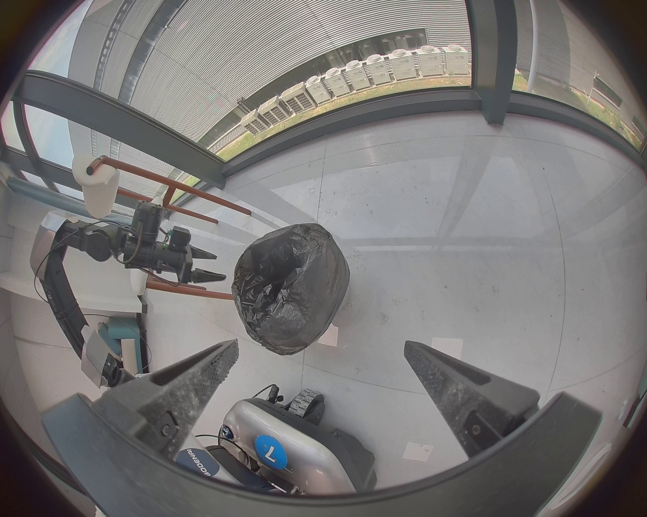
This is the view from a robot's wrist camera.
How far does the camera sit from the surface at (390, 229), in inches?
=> 19.4
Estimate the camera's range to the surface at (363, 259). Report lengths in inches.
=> 20.6
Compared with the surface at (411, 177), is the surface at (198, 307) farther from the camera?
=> yes
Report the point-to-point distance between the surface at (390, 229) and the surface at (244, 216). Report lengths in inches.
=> 28.3
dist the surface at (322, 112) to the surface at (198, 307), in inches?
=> 51.3
